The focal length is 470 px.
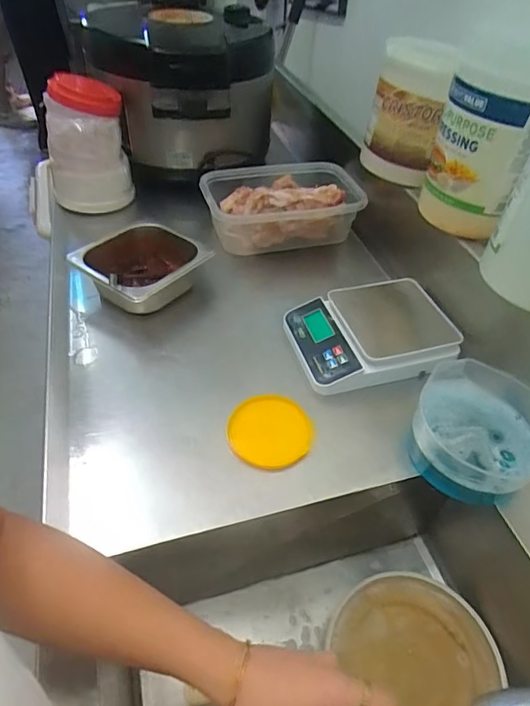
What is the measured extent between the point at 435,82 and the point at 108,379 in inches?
22.94

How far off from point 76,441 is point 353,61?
1.218m

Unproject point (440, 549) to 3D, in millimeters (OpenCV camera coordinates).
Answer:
(258, 289, 694)

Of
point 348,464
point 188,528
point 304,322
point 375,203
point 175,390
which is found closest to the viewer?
point 188,528

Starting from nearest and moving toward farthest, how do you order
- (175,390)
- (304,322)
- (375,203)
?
(175,390), (304,322), (375,203)

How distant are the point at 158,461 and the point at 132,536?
92mm

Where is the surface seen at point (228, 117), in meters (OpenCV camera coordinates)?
(-0.069, -0.441, 0.878)

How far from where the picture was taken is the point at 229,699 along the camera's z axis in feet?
1.074

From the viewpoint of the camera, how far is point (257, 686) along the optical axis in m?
0.332

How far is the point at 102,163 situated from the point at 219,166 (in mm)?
227

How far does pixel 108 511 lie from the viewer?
1.686ft

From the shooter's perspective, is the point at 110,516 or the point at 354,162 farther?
the point at 354,162

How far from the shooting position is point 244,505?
20.60 inches

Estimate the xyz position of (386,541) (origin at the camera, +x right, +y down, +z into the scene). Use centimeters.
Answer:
(17.7, 27.5, 69.1)

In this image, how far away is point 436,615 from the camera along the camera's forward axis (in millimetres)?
602

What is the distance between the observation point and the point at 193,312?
78.7 cm

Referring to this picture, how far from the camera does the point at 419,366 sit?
25.32 inches

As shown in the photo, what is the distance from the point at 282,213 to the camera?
80.5 cm

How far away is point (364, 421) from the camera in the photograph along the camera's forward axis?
24.63 inches

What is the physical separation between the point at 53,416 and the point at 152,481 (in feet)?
0.533

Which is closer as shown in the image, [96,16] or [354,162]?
[354,162]

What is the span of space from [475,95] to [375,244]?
36.7 centimetres

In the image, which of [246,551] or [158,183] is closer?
[246,551]
